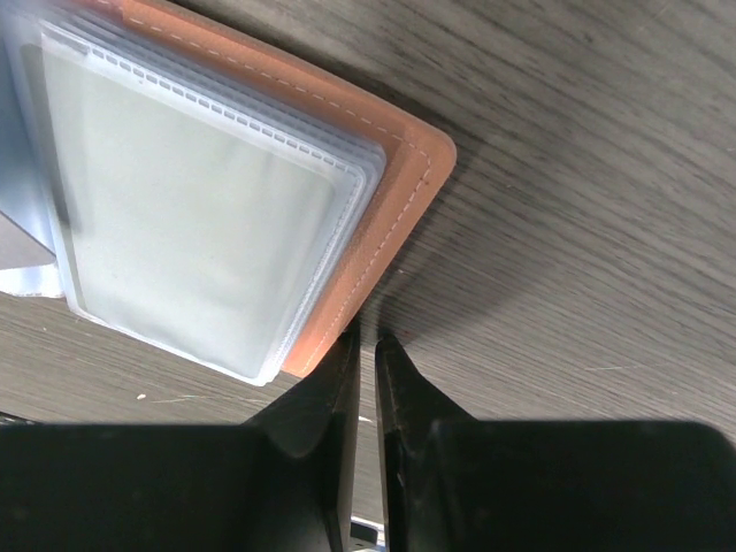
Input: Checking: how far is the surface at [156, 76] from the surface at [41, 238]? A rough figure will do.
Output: 57 millimeters.
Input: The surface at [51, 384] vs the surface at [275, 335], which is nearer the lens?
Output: The surface at [275, 335].
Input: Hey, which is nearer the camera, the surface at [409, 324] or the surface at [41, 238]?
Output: The surface at [41, 238].
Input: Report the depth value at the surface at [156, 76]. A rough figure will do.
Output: 77 millimeters.
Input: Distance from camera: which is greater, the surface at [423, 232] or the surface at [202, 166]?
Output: The surface at [423, 232].
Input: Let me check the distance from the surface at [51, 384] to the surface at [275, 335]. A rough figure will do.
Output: 161 millimeters.
